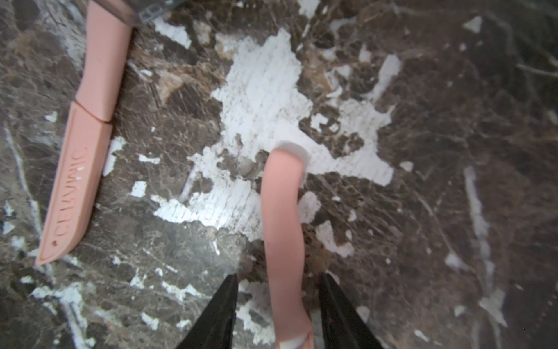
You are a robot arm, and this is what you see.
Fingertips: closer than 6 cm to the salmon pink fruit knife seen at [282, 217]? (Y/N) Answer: Y.
